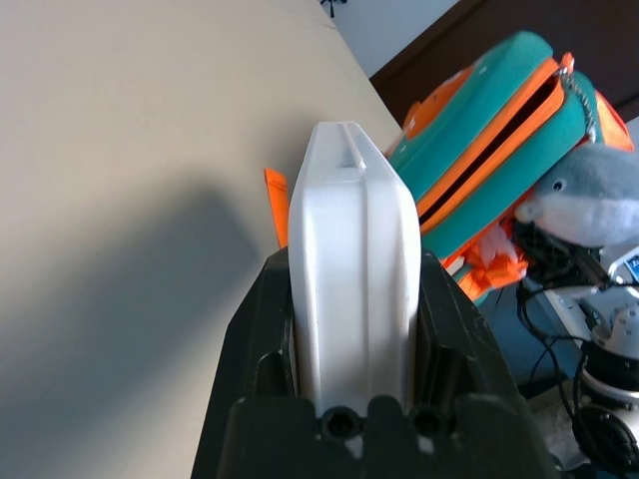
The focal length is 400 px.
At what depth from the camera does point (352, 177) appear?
0.292 feet

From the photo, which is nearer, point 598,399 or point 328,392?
point 328,392

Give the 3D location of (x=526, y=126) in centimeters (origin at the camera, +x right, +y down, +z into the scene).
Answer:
(13.1, -7.4, 24.9)

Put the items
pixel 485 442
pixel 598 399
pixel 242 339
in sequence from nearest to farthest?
pixel 485 442, pixel 242 339, pixel 598 399

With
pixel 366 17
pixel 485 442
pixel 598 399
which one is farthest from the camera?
pixel 366 17

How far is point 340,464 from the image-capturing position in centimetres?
5.5

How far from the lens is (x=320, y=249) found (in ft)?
0.278

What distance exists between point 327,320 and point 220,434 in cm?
3.3

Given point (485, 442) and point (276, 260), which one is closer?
point (485, 442)

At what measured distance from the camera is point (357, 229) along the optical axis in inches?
3.31

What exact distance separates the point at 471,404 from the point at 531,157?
236mm

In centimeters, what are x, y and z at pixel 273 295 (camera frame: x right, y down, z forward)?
(-1.1, 1.3, 9.4)

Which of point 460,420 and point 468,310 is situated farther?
point 468,310

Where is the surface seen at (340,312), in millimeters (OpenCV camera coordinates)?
(4, 15, 86)

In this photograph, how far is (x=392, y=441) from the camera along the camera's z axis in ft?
0.188

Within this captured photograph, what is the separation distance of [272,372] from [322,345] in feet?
0.046

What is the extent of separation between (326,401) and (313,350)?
1.2cm

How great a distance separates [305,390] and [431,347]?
1.22 inches

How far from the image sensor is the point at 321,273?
0.280 ft

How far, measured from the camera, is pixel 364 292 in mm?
86

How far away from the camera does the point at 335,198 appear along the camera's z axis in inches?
3.31

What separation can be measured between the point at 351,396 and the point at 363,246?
34 mm

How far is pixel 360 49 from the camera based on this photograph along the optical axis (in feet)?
8.099
